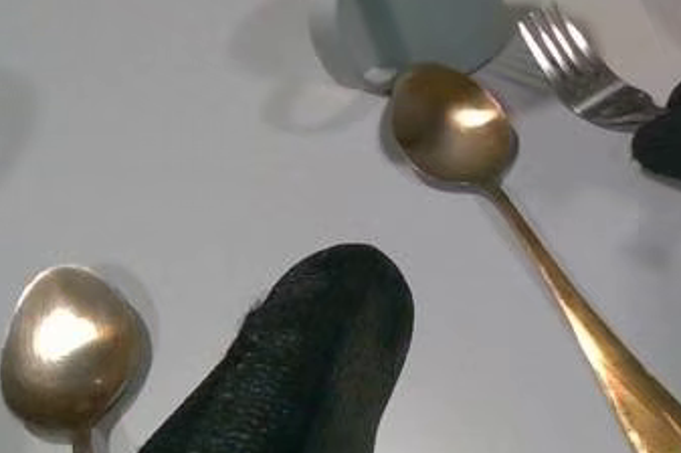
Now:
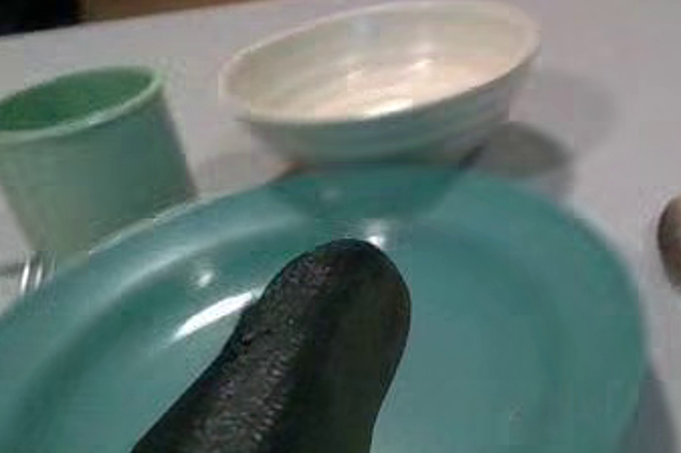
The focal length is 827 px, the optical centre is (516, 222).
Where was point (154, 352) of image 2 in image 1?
out of view
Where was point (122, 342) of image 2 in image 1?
out of view
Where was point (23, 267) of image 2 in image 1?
out of view
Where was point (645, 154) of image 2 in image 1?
[48, 189]
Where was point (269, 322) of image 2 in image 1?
on the gripper
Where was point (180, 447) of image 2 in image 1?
on the gripper
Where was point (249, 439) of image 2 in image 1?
on the gripper
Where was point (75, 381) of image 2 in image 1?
out of view
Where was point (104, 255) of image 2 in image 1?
out of view
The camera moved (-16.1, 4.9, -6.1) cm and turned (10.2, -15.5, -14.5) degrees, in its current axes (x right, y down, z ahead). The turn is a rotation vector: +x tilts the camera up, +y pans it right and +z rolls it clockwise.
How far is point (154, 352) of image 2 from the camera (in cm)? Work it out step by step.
In image 1: out of view, so can't triangulate
Depth ~ 31.8 cm
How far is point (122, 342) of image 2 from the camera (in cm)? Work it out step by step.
In image 1: out of view, so can't triangulate
Depth ~ 31.6 cm
